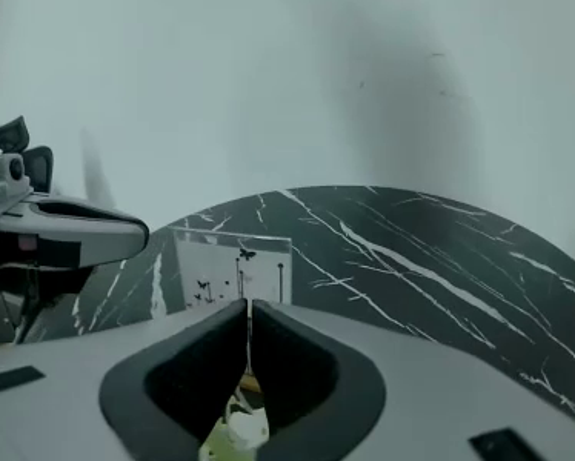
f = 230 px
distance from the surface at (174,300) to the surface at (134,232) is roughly 18.5 cm
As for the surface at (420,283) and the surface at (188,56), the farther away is the surface at (188,56).
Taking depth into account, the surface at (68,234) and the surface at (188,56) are 58.6 cm apart.
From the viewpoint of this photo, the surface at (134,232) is 13.2 cm away.
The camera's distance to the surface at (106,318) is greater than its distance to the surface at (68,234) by 14.5 cm.
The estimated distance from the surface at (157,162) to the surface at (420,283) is 74.5 cm.
